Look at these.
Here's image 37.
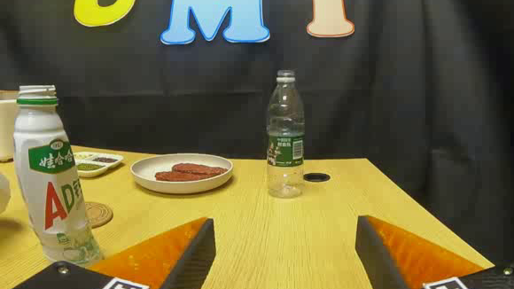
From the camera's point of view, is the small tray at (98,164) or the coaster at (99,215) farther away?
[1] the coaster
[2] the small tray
[2] the small tray
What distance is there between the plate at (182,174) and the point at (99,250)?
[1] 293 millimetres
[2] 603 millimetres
[1] 293 millimetres
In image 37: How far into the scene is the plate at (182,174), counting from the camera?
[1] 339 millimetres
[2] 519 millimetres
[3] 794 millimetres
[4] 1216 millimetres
[2] 519 millimetres
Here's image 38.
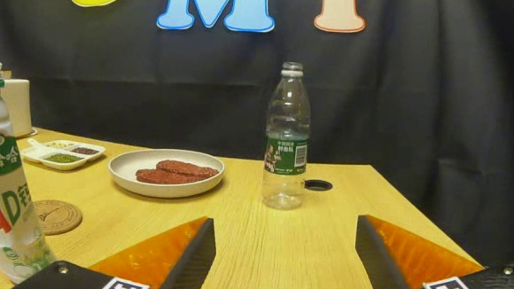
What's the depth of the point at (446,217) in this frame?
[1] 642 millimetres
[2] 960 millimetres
[1] 642 millimetres
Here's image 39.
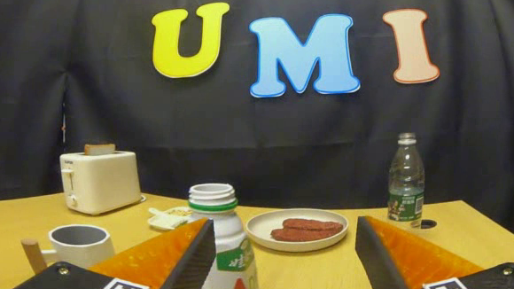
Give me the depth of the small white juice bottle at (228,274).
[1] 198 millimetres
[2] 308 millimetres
[1] 198 millimetres
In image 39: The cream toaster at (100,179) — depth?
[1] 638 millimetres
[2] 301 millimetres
[1] 638 millimetres
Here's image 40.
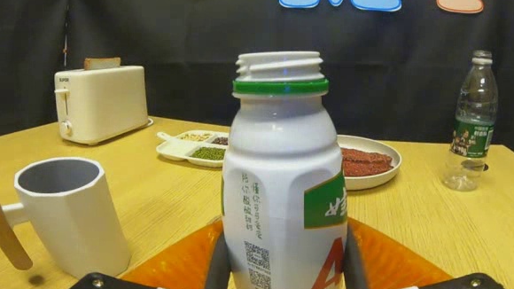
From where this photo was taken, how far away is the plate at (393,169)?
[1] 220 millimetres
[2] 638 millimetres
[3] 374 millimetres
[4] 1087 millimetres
[3] 374 millimetres
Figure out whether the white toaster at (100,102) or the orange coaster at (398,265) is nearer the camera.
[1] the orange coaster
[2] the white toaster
[1] the orange coaster
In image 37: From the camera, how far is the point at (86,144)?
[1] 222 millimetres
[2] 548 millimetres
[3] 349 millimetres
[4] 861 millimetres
[4] 861 millimetres
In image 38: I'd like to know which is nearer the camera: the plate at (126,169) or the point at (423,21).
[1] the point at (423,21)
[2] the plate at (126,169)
[2] the plate at (126,169)
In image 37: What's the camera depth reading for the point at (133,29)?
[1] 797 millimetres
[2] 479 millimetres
[1] 797 millimetres
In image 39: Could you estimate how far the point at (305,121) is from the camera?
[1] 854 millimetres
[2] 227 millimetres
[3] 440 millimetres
[1] 854 millimetres
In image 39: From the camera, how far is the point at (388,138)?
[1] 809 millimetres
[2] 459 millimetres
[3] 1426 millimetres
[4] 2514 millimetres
[1] 809 millimetres
